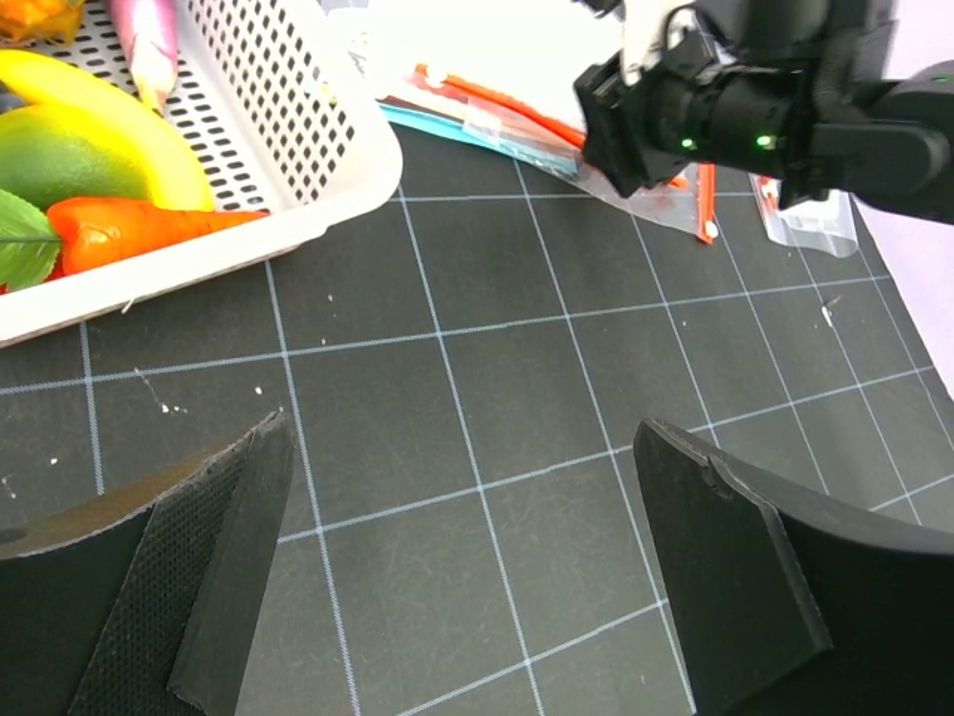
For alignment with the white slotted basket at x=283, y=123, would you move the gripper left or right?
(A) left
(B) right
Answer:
(A)
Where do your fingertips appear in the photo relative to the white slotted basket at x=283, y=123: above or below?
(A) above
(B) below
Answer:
(B)
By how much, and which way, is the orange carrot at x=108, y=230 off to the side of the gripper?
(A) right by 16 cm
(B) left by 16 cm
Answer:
(B)
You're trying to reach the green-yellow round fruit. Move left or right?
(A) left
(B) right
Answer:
(A)
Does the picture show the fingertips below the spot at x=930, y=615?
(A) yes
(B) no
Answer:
(B)
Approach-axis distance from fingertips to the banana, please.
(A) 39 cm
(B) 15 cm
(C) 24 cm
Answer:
(C)
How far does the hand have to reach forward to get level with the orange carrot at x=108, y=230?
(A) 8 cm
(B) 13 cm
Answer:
(B)
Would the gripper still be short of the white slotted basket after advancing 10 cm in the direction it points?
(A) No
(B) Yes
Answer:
(B)
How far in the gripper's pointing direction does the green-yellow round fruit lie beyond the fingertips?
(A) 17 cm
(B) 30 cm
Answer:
(A)
